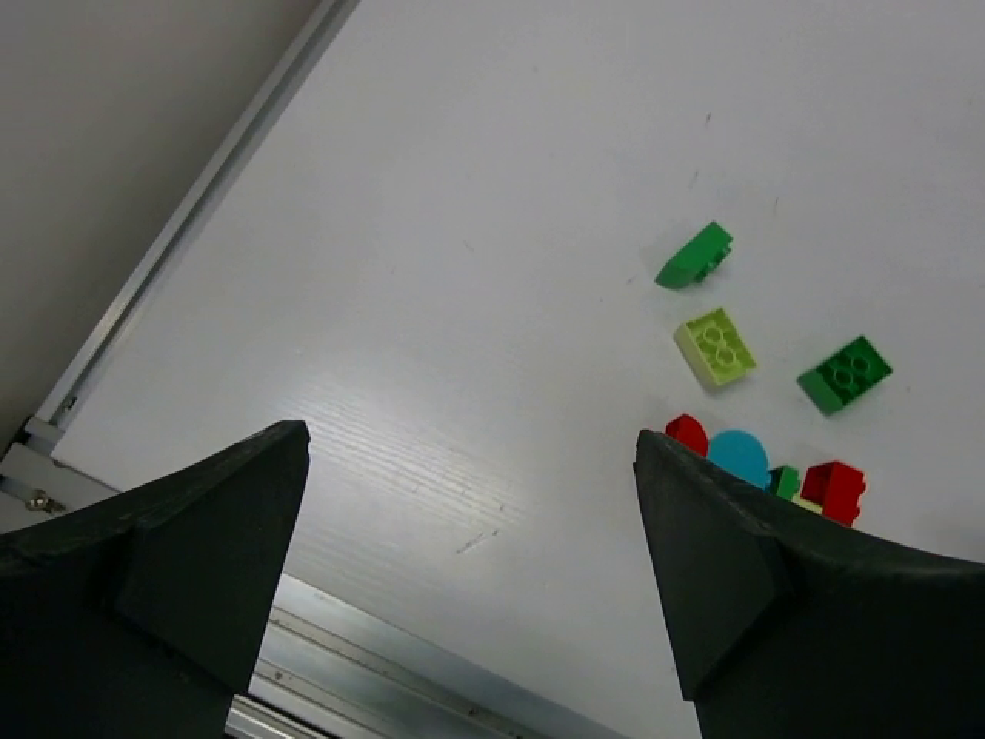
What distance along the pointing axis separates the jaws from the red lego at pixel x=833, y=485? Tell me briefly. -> 99 mm.
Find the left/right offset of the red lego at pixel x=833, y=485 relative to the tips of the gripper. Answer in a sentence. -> My estimate is 212 mm to the right.
